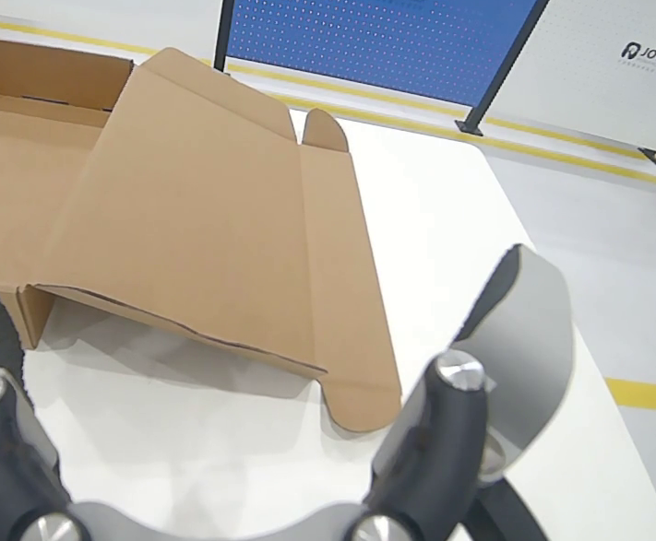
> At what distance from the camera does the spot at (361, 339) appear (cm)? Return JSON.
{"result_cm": 36.3}
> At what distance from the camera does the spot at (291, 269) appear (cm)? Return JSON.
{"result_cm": 36.3}
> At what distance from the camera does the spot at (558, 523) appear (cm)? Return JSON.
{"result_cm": 32.3}
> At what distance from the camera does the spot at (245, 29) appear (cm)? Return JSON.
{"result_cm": 221.0}
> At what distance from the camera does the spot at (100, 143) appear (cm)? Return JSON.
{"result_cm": 32.6}
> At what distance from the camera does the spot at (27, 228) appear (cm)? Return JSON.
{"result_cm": 32.5}
